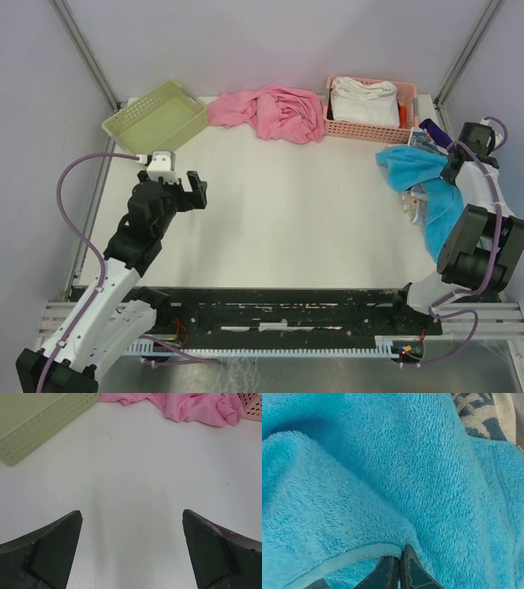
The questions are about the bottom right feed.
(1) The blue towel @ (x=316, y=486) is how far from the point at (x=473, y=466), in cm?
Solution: Somewhere around 8.1 centimeters.
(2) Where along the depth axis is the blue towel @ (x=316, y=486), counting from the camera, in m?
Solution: Approximately 0.145 meters.
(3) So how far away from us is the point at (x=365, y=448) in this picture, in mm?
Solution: Close to 165 millimeters.
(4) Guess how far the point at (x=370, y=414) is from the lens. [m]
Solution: Around 0.167 meters.
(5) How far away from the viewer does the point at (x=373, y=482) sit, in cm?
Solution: Around 16.2 centimeters.
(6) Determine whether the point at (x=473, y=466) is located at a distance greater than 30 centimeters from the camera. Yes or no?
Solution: No
